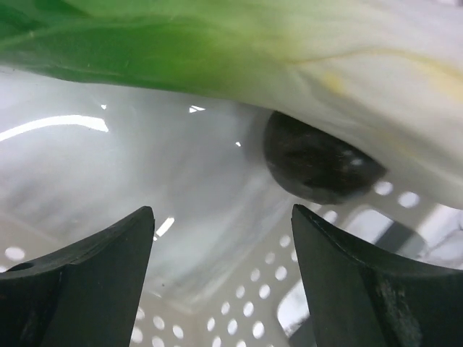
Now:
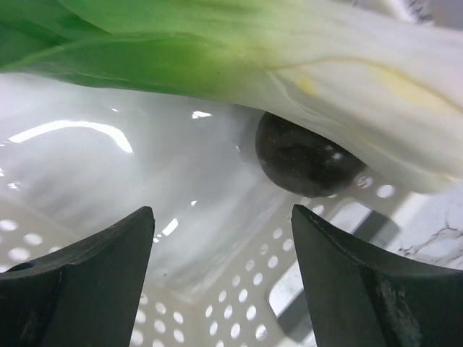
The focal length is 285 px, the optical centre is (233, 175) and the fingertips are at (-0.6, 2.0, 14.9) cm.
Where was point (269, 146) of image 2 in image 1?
[280, 151]
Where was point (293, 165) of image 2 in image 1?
[305, 170]
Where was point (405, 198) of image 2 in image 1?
[431, 208]
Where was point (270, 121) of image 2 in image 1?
[280, 123]
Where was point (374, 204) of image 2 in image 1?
[396, 214]
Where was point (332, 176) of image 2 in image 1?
[349, 183]
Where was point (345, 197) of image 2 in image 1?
[361, 205]
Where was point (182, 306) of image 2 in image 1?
[182, 317]
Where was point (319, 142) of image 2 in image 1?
[337, 147]
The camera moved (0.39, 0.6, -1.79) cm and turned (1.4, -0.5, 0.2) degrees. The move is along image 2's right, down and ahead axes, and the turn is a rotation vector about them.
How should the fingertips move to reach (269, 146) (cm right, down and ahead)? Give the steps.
Match in image 1: (280, 151)
Lens distortion: small
With the camera's turn undone = (280, 151) rotated by (-1.4, 0.5, -0.2) degrees = (282, 158)
Disparity in x = 282 - 269 = 13 px
Pixels from centre = 282 - 233 = 49 px
Depth = (focal length * move right - pixels from centre * move ahead) / disparity = (285 * 0.39 - 49 * (-1.79)) / 13 = (111.15 - (-87.71)) / 13 = 198.86 / 13 = 15.3 cm
Right of the camera = (x - centre x) * depth / focal length = (269 - 233) * 15.3 / 285 = 1.9 cm
Down from the camera = (y - centre y) * depth / focal length = (146 - 175) * 15.3 / 285 = -1.6 cm
Offset = (right, down, depth) - fingertips = (1.9, -1.6, 15.3) - (-0.6, 2.0, 14.9) = (2.5, -3.6, 0.4) cm
Between the fingers? no
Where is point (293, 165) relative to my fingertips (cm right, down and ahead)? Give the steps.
Match in image 1: (305, 170)
Lens distortion: small
With the camera's turn undone = (305, 170) rotated by (-1.4, 0.5, -0.2) degrees = (308, 177)
Disparity in x = 308 - 293 = 15 px
Pixels from centre = 308 - 233 = 75 px
Depth = (focal length * move right - pixels from centre * move ahead) / disparity = (285 * 0.39 - 75 * (-1.79)) / 15 = (111.15 - (-134.25)) / 15 = 245.4 / 15 = 16.4 cm
Right of the camera = (x - centre x) * depth / focal length = (293 - 233) * 16.4 / 285 = 3.5 cm
Down from the camera = (y - centre y) * depth / focal length = (165 - 175) * 16.4 / 285 = -0.6 cm
Offset = (right, down, depth) - fingertips = (3.5, -0.6, 16.4) - (-0.6, 2.0, 14.9) = (4.1, -2.6, 1.5) cm
Between the fingers? no
